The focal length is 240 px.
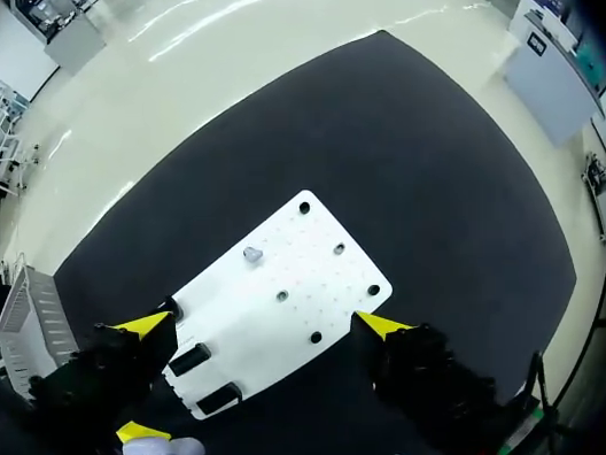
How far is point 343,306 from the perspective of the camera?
10.00 inches

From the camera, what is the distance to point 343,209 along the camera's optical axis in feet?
0.936

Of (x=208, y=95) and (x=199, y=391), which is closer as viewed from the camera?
(x=199, y=391)

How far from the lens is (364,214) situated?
0.283m

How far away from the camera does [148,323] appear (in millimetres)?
79

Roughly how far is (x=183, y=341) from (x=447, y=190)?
0.394 metres

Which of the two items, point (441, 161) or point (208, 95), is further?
point (208, 95)

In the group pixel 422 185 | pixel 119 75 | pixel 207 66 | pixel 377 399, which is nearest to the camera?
pixel 377 399

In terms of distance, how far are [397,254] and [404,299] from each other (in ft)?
0.175

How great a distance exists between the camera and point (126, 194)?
1.003ft

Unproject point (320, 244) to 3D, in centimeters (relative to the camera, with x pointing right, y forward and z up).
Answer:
(2.0, 27.0, -1.8)

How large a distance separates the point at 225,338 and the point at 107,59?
0.896 meters

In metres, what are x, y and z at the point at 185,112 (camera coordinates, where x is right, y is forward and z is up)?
(-0.190, 0.338, 0.196)

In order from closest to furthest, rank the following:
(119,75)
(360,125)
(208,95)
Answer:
(360,125)
(208,95)
(119,75)

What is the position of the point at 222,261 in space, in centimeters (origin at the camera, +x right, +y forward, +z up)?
(-9.4, 27.0, -4.0)

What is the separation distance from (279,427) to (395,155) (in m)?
0.380

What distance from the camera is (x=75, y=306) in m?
0.264

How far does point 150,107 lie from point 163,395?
48.9 cm

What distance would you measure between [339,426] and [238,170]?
355 mm

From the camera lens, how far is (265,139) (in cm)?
31.3

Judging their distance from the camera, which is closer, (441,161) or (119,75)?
(441,161)

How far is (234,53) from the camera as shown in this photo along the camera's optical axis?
0.373 m

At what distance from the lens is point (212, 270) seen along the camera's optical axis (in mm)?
268
